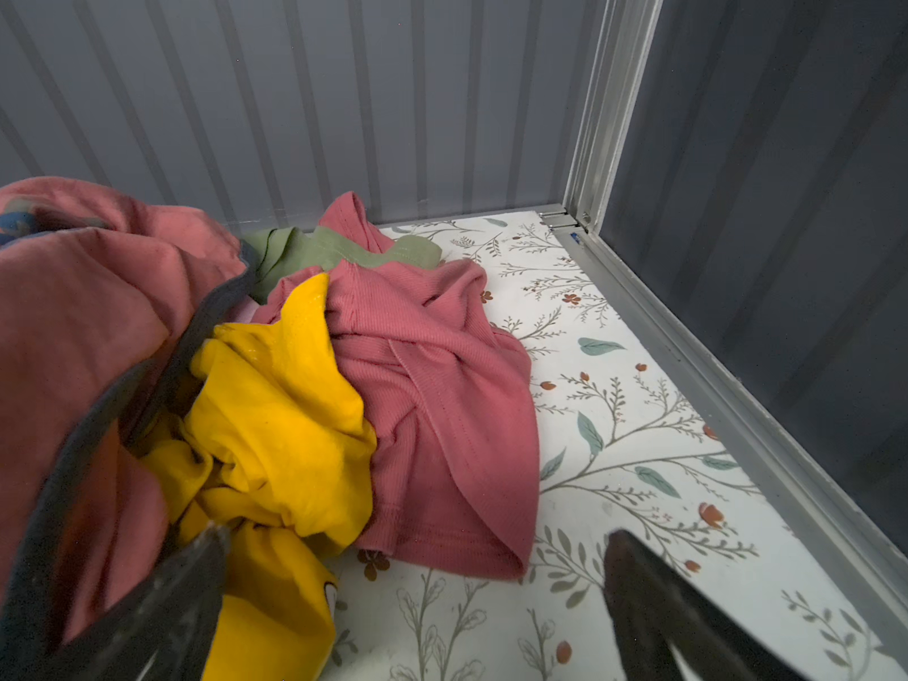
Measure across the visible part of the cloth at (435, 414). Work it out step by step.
Actual size ≈ 17.6 cm
Edges: (420, 270), (453, 571)
Size in the image = √((453 − 420)² + (571 − 270)²) = 303 px
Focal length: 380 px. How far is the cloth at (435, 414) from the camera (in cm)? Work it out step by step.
Distance = focal length × actual size / size in the image = 380 × 17.6 / 303 = 22.1 cm
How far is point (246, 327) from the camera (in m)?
0.244
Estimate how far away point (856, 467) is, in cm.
23.9
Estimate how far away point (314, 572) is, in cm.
15.5
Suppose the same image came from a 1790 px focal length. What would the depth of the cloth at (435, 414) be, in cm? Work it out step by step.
Distance = focal length × actual size / size in the image = 1790 × 17.6 / 303 = 104.0 cm
